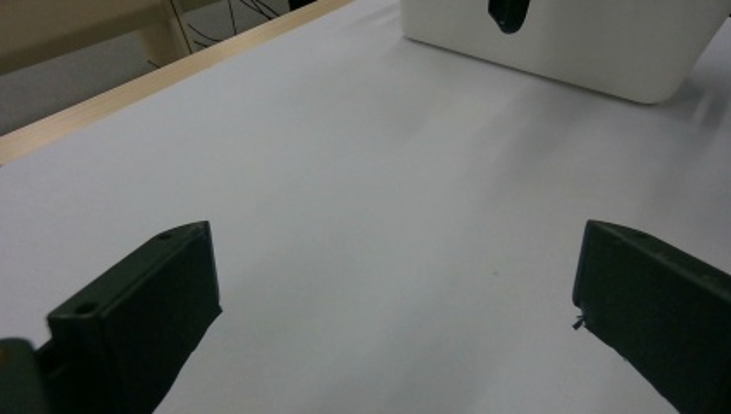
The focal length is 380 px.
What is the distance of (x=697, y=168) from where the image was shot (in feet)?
0.854

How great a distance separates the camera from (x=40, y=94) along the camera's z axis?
1.654m

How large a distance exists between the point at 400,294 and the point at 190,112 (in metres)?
0.257

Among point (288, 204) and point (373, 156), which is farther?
point (373, 156)

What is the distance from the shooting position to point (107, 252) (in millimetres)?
226

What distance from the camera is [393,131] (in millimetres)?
305

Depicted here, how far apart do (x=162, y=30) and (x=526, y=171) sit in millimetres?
1774

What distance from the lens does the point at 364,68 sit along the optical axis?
15.15 inches

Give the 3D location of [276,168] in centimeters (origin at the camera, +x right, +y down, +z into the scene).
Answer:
(-6.6, -2.9, 27.8)

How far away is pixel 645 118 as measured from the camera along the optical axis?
0.302m

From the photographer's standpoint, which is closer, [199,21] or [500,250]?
[500,250]

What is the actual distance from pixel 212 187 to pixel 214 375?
5.32 inches

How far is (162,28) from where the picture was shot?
5.109 ft

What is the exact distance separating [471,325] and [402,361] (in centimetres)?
4.0

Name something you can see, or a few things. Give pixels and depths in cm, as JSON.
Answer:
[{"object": "white box", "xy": [559, 43], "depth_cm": 31.7}]

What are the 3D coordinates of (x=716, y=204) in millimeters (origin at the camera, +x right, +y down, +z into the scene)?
(223, -2, 236)

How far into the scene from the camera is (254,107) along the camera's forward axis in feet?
1.107

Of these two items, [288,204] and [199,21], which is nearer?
[288,204]
